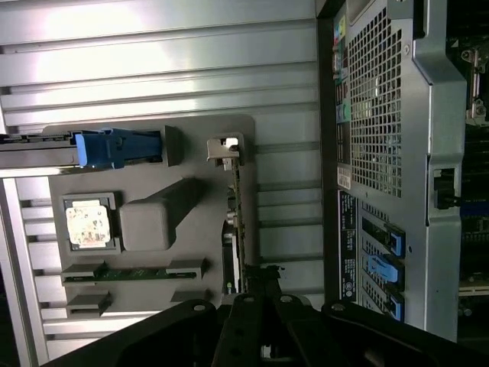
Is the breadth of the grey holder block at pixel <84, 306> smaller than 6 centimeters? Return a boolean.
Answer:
true
